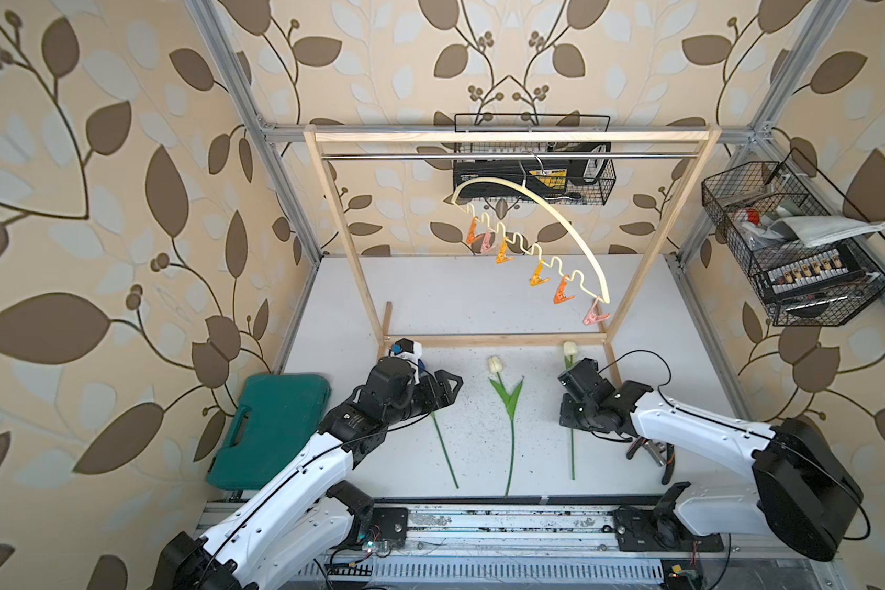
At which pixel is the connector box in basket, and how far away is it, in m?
(782, 279), 0.709 m
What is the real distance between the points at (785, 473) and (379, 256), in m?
1.112
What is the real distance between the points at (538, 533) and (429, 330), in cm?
54.4
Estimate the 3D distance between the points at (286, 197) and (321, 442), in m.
0.773
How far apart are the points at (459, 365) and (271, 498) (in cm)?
56.2
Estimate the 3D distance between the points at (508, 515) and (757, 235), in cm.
74.7
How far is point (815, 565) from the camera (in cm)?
72.3
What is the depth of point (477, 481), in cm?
82.0
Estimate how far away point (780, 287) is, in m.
0.705
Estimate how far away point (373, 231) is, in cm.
118.9
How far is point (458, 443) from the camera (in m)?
0.865
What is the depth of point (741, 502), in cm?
51.9
